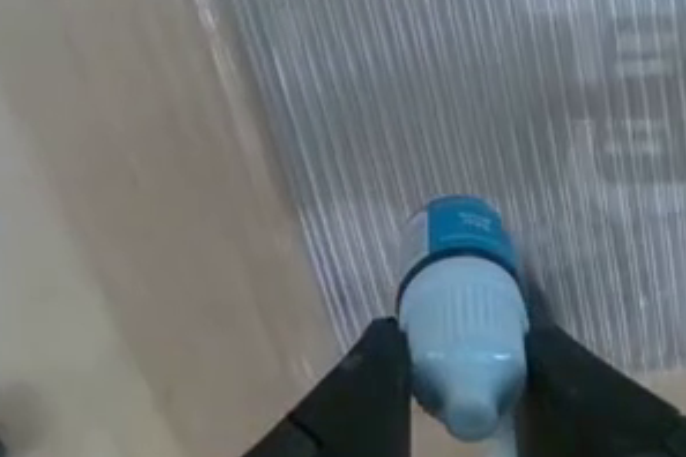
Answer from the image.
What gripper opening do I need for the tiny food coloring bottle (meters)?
0.017 m
